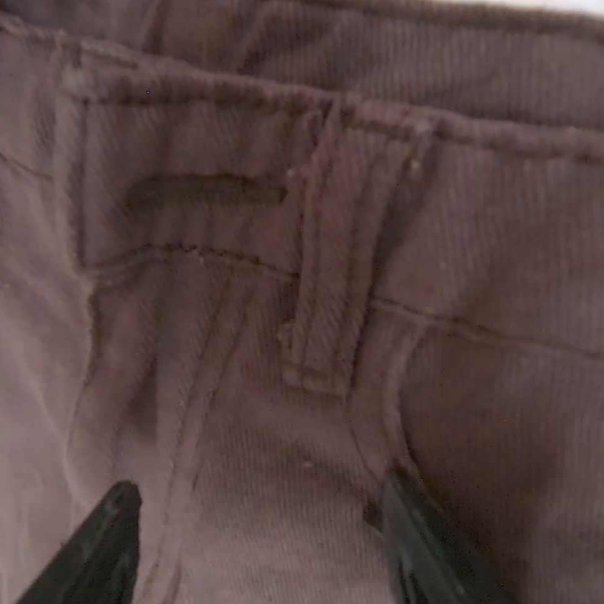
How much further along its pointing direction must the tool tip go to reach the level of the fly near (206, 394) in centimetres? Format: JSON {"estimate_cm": 1.9}
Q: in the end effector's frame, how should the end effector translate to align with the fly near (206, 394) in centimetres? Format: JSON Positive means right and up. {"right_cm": -1.3, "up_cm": 1.7}
